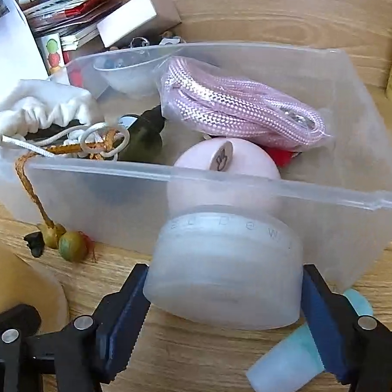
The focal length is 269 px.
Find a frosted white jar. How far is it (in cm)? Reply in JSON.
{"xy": [225, 277], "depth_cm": 8.7}
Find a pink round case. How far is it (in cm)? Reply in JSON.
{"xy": [225, 162], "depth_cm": 12.4}
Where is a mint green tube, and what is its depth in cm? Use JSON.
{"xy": [293, 361], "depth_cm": 10.1}
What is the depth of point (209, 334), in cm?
12.4
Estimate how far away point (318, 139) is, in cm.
16.7
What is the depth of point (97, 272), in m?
0.15
